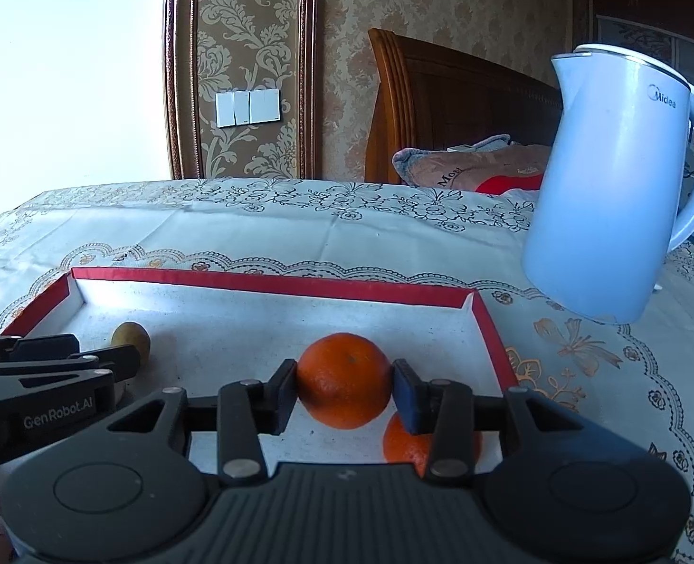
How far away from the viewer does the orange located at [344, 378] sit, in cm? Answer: 12.0 cm
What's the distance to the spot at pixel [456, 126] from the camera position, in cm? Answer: 118.6 cm
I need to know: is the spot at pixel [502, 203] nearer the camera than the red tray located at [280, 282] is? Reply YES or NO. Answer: NO
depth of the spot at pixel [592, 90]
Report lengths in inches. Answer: 7.9 in
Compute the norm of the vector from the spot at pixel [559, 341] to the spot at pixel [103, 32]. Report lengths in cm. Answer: 100.1 cm
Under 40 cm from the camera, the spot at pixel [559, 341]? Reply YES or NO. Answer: YES
